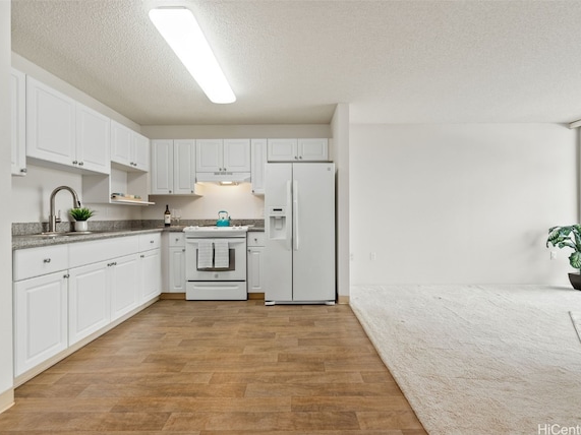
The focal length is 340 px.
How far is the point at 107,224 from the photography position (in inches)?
170

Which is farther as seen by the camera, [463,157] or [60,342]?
[463,157]

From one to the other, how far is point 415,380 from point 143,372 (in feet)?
6.00

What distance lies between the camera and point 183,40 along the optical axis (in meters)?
2.52

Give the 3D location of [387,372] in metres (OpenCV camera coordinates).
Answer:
(0.66, 1.06, 2.30)

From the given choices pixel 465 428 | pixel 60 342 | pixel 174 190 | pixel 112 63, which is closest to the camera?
pixel 465 428

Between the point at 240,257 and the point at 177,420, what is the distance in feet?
8.91

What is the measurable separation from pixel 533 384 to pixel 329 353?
4.41ft

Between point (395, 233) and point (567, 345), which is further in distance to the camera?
point (395, 233)

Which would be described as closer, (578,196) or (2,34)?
(2,34)

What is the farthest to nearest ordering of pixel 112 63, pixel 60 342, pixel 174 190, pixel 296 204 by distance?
pixel 174 190, pixel 296 204, pixel 112 63, pixel 60 342

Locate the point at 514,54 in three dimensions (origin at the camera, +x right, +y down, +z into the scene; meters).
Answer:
(1.98, -1.44, 2.94)

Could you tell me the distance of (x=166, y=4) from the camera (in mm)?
2258

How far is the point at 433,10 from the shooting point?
231 cm

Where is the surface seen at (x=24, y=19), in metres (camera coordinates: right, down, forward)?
(-1.90, -1.42, 2.45)

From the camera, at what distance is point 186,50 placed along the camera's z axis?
2.65m

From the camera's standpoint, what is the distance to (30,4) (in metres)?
2.29

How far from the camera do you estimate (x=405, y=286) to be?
5139 millimetres

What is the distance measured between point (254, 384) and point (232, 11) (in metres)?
2.51

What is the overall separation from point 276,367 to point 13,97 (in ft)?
8.92

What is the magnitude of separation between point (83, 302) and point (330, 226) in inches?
105

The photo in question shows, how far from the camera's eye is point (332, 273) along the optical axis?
4211 mm

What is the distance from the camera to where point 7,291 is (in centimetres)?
191
